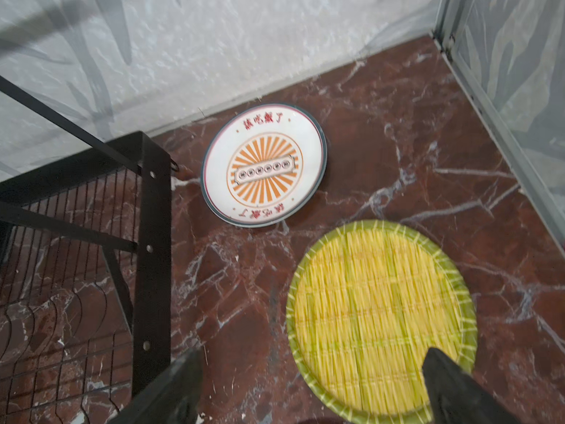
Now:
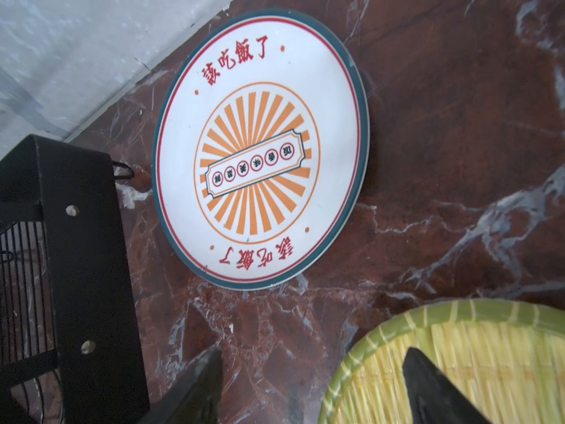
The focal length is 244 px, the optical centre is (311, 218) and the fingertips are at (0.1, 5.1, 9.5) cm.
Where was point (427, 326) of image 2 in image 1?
[345, 233]
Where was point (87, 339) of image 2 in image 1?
[149, 244]
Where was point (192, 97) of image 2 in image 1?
[234, 133]
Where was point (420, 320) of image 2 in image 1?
[342, 230]
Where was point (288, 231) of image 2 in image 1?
[282, 201]
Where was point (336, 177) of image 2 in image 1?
[309, 177]
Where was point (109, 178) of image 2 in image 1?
[169, 166]
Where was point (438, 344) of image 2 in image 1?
[349, 243]
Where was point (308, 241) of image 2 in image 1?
[292, 204]
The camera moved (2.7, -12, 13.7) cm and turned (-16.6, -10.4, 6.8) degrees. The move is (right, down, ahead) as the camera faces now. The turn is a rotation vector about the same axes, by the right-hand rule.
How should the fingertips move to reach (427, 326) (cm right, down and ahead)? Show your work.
Same point in image 1: (345, 233)
Lens distortion: small
With the camera's turn undone = (345, 233) rotated by (16.6, 10.4, -6.8) degrees = (391, 153)
Shift in y = 153 − 326 = -173 px
Pixels from centre = 153 − 218 = -65 px
Depth = (focal length × move down − pixels from centre × move ahead) ÷ shift = (244 × (-12) − (-65) × 13.7) ÷ (-173) = (-2928 − (-890.5)) ÷ (-173) = -2037.5 ÷ (-173) = 11.8 cm
Right of the camera ≈ 5.6 cm
Down from the camera ≈ 4.9 cm
From the fingertips = (right, down, depth) − fingertips = (5.6, 4.9, 11.8) − (0.1, 5.1, 9.5) = (5.5, -0.2, 2.3) cm
Would the fingertips close on that exact spot? no
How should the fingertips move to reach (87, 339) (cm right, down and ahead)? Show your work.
Same point in image 1: (149, 244)
Lens distortion: small
With the camera's turn undone = (149, 244) rotated by (16.6, 10.4, -6.8) degrees = (206, 189)
Shift in y = 189 − 339 = -150 px
Pixels from centre = 189 − 218 = -29 px
Depth = (focal length × move down − pixels from centre × move ahead) ÷ shift = (244 × (-12) − (-29) × 13.7) ÷ (-150) = (-2928 − (-397.3)) ÷ (-150) = -2530.7 ÷ (-150) = 16.9 cm
Right of the camera ≈ -15.5 cm
Down from the camera ≈ 7.8 cm
From the fingertips = (right, down, depth) − fingertips = (-15.5, 7.8, 16.9) − (0.1, 5.1, 9.5) = (-15.6, 2.7, 7.4) cm
Would the fingertips close on that exact spot? no
